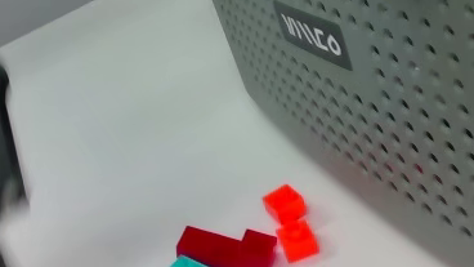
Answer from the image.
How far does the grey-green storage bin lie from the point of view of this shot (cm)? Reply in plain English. The grey-green storage bin sits about 27.5 centimeters away.
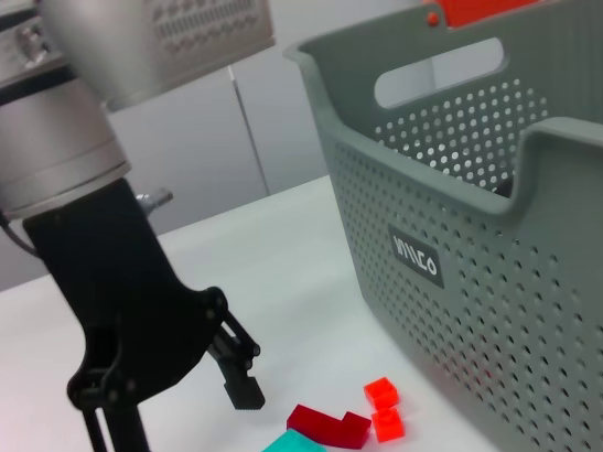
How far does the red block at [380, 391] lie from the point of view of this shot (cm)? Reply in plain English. The red block at [380, 391] sits about 40.6 centimeters away.
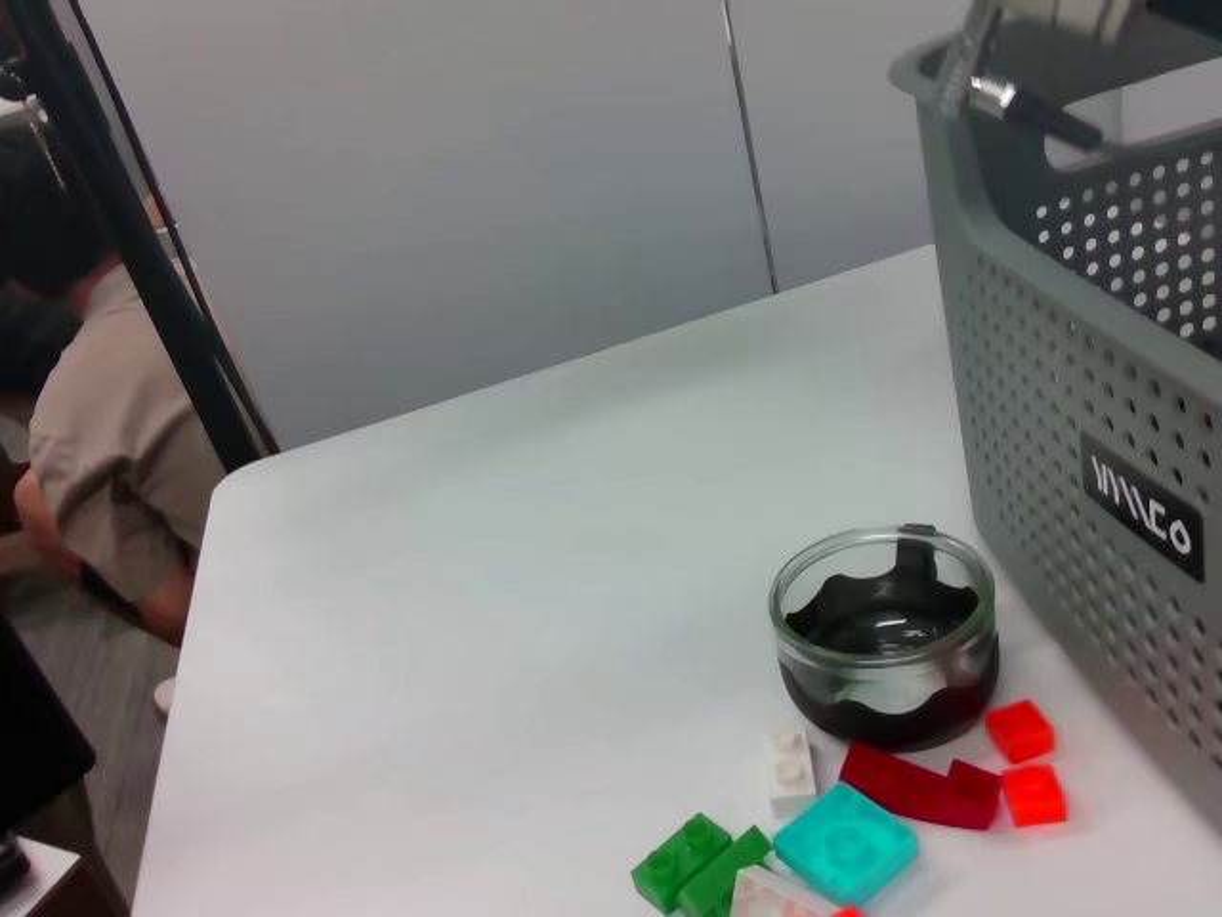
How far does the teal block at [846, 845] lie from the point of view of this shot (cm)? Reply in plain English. The teal block at [846, 845] sits about 35.6 centimeters away.
